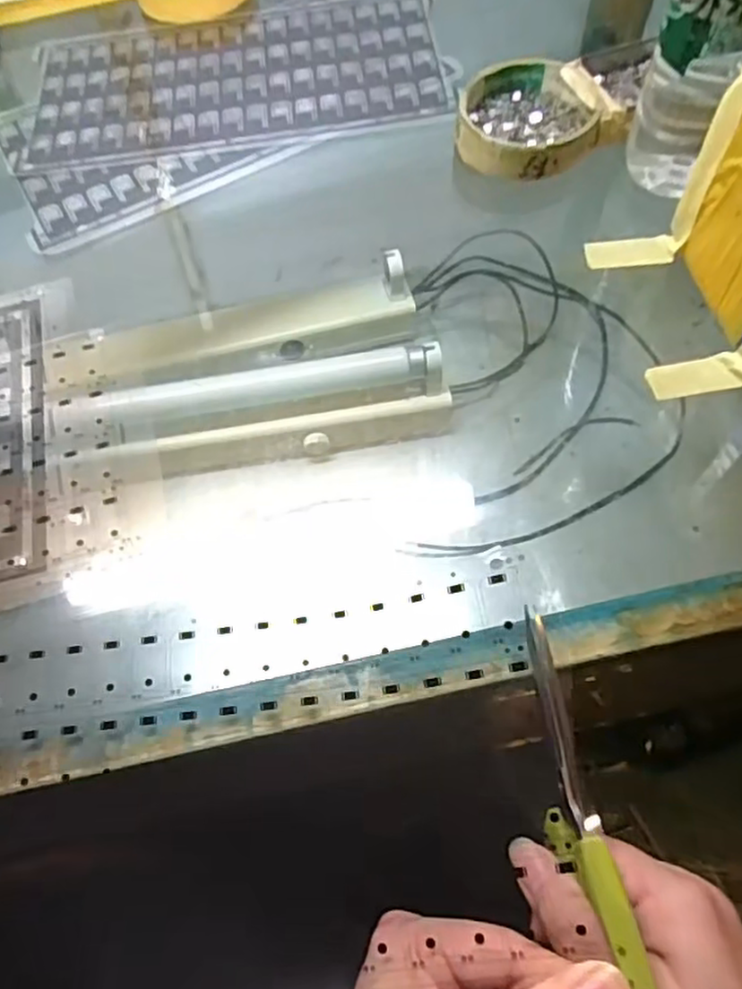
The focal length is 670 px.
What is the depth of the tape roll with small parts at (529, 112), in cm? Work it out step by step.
Opposite edges: (456, 120), (603, 120)
True size ≈ 9.0 cm
Size in the image = 603 - 456 = 147 px
Distance = focal length · true size / size in the image = 670 · 9.0 / 147 = 41.0 cm
